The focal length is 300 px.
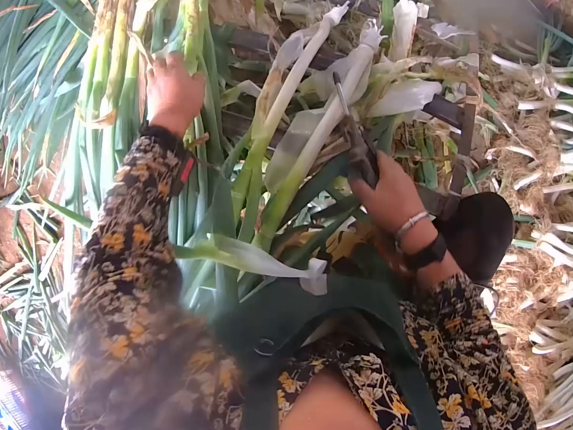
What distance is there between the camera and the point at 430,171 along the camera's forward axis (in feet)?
2.570

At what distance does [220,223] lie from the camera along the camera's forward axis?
42.9cm

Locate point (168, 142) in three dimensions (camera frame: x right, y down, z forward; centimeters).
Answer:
(-14.1, -8.8, 33.6)

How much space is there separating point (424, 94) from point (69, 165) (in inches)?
27.98

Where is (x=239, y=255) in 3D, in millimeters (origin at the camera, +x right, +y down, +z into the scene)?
(-62, 55, 396)

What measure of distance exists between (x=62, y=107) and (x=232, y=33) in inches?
16.09

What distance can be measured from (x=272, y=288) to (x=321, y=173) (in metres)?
0.209

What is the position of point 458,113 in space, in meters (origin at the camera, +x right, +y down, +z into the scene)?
(0.339, -0.182, 0.483)

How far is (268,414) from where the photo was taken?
6.96 inches

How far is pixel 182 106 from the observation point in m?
0.355

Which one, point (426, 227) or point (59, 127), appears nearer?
point (426, 227)

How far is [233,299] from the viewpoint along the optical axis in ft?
1.246

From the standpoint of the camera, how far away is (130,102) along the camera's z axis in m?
0.480

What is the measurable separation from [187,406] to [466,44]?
2.431 ft

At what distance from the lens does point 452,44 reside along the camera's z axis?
48.7 cm

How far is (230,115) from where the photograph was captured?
50.8 centimetres

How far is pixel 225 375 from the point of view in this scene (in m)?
0.205

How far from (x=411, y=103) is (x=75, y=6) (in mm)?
707

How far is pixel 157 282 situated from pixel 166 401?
0.496ft
